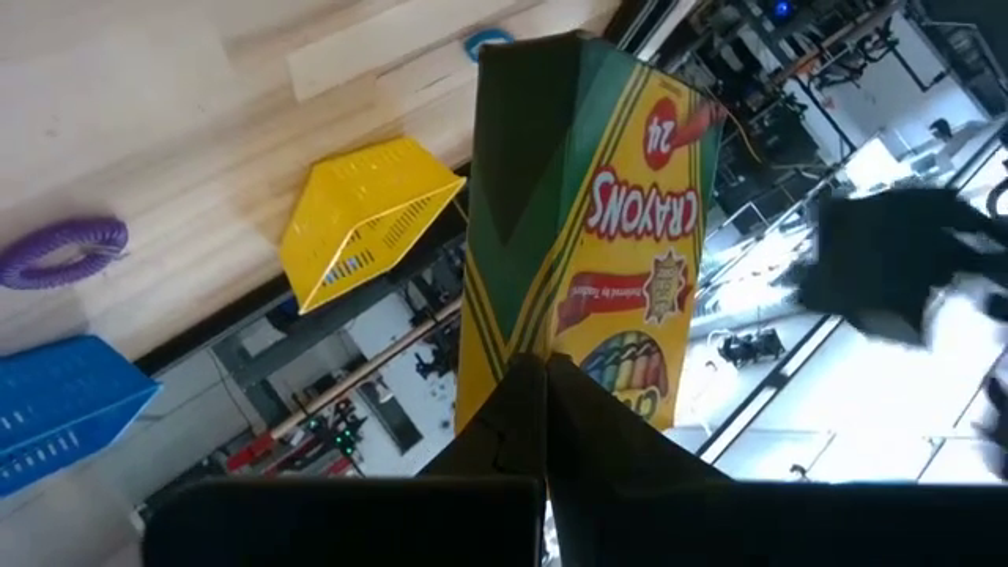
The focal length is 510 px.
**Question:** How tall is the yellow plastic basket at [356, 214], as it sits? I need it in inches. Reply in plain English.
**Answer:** It's 2.3 inches tall.

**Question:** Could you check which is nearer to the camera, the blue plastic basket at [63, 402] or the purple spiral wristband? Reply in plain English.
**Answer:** The purple spiral wristband is in front.

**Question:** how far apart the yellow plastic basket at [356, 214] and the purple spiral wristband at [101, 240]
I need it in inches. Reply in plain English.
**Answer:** Around 5.3 inches, point to point.

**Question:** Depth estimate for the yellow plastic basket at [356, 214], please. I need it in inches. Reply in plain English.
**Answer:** 13.1 inches.

